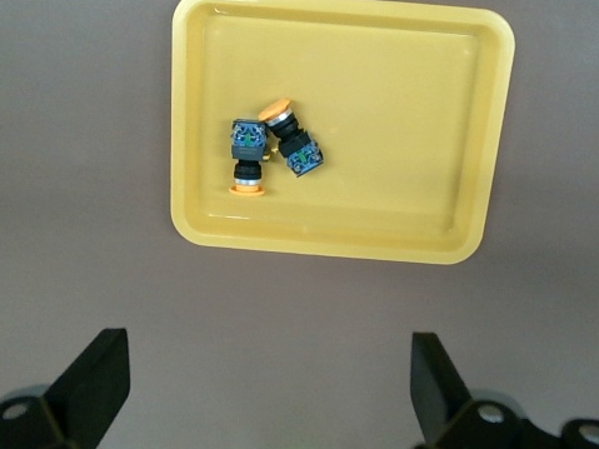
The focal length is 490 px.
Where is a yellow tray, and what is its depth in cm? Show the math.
Pixel: (397, 85)
Edge pixels: (172, 114), (497, 139)
Size in the image = √((497 − 172)² + (139 − 114)²) = 326 px
Physical size ≈ 33.2 cm
Depth = focal length × physical size ÷ size in the image = 490 × 33.2 ÷ 326 = 49.9 cm
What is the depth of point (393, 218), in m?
0.543
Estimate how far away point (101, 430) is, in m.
0.132
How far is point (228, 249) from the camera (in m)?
0.556
